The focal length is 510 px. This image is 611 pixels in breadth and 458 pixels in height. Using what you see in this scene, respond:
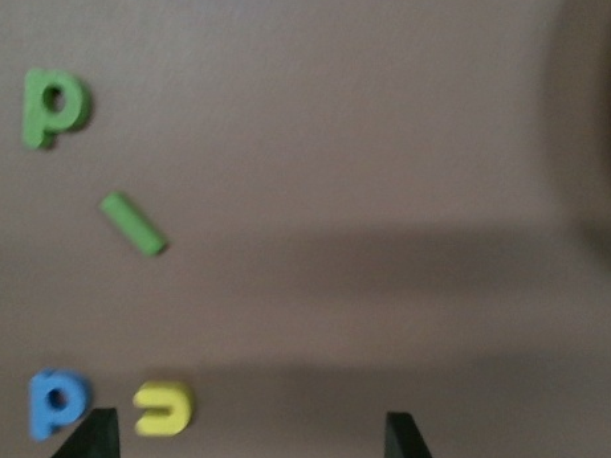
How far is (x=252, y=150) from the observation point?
222 millimetres

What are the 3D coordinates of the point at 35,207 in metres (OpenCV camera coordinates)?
(-0.121, -0.010, 0.225)

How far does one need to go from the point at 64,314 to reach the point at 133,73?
0.374ft

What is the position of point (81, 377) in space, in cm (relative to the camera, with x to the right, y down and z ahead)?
(-10.7, 7.1, 23.8)

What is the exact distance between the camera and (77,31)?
8.40 inches

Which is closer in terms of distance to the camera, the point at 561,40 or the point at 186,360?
the point at 561,40

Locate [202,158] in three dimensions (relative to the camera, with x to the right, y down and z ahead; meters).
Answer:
(-0.045, -0.031, 0.222)

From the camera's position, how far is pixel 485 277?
0.758 ft

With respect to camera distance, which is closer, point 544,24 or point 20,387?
point 544,24

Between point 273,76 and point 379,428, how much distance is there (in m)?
0.169

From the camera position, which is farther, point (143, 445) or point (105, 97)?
point (143, 445)

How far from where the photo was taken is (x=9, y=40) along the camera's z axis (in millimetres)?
214

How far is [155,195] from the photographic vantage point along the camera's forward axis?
0.737ft

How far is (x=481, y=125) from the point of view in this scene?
8.66 inches

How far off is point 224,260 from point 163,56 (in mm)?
91

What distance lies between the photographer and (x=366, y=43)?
215 mm

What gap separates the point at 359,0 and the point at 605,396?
21.0 cm

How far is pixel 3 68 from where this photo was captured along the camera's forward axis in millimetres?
216

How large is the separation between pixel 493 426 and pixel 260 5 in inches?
8.55

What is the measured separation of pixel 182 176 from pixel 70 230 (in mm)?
57

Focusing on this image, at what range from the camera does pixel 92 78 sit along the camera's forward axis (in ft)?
0.710
